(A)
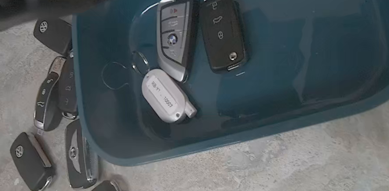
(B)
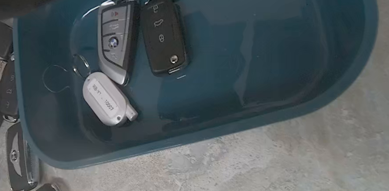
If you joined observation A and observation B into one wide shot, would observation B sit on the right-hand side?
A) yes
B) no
A
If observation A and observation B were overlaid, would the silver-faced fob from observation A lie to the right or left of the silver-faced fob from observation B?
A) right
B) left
A
